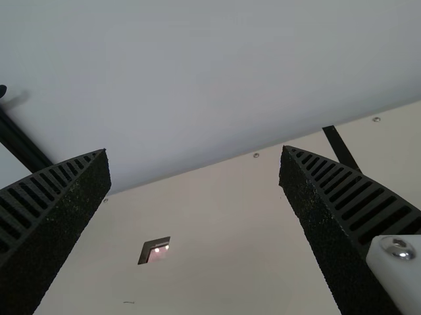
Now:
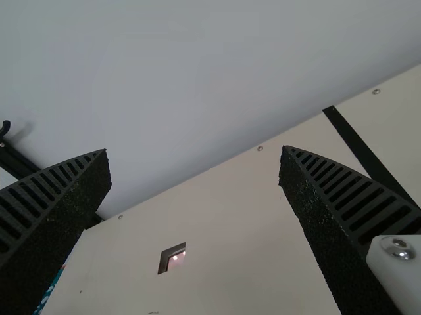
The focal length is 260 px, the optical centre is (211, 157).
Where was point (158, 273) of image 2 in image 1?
[138, 263]
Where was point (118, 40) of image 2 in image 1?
[133, 24]
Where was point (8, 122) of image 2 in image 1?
[5, 87]
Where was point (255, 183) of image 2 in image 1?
[247, 189]
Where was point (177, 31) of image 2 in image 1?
[194, 25]
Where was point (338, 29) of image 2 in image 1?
[350, 53]
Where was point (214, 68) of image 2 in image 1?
[224, 69]
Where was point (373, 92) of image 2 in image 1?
[373, 120]
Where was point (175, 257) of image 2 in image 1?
[157, 250]
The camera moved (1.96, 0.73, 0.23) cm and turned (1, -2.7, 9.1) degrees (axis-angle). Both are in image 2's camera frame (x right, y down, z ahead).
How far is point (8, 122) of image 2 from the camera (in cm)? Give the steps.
In image 1: (5, 87)
Lens distortion: small
Without the rotation = (5, 87) rotated by (-1, 2.7, -9.1) degrees = (17, 125)
Disparity in x = 17 - 8 = 9 px, too small to triangulate
Estimated depth ≈ 66.7 cm
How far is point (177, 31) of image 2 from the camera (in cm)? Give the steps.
In image 1: (194, 25)
Lens distortion: small
Without the rotation = (194, 25) rotated by (-1, 2.7, -9.1) degrees = (186, 34)
Disparity in x = 186 - 177 = 9 px, too small to triangulate
Estimated depth ≈ 53.2 cm
